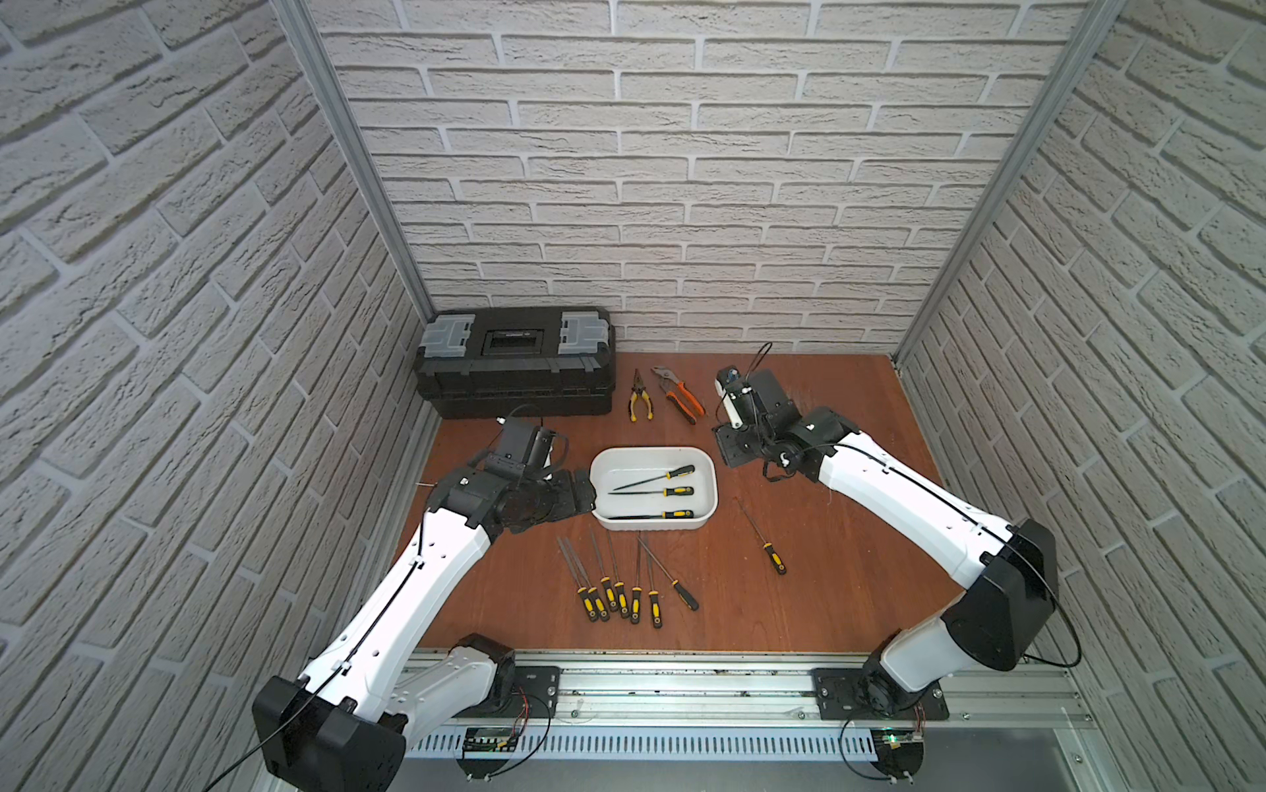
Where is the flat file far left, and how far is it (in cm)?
(585, 594), 85.0 cm
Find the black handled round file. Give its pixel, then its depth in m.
(690, 601), 0.839 m
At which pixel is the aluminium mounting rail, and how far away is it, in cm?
(597, 692), 76.8 cm
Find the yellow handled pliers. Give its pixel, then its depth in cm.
(637, 389), 114.4 cm
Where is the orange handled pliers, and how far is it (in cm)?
(677, 392), 114.5 cm
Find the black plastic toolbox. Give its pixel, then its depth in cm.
(559, 360), 97.9 cm
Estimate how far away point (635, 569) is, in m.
0.89
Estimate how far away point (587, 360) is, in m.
0.98
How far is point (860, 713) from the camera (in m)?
0.74
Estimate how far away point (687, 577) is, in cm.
87.8
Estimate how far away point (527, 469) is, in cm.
59.3
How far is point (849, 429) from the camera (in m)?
0.56
